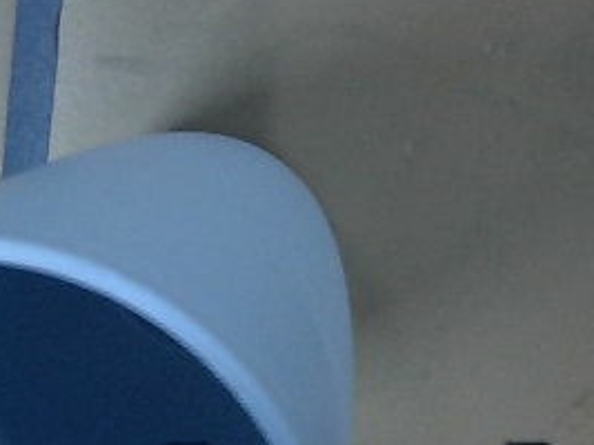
The spot at pixel (372,12) lies at roughly 199 millimeters from the camera.
The spot at pixel (477,47) lies at roughly 198 millimeters from the camera.
From the viewpoint of this photo, the spot at pixel (590,314) is 211 millimeters away.
Along the camera's viewing axis, the spot at pixel (328,359) is 141 millimeters out.
Comparing the spot at pixel (592,406) and the spot at pixel (214,352), the smaller distance from the camera belongs to the spot at pixel (214,352).
The spot at pixel (443,432) has a depth from the camera of 224 millimeters.
